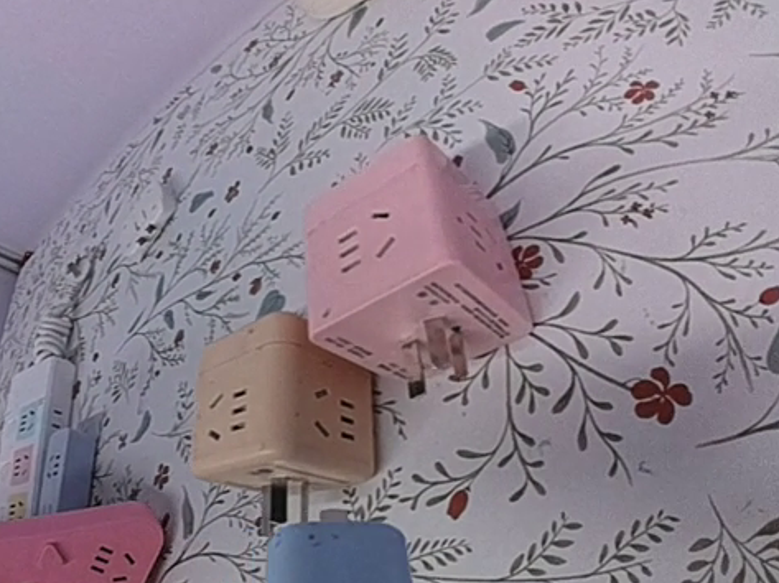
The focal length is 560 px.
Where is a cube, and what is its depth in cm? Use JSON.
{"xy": [285, 409], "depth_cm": 19.2}
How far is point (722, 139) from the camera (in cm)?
16.0
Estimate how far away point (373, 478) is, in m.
0.22
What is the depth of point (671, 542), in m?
0.14
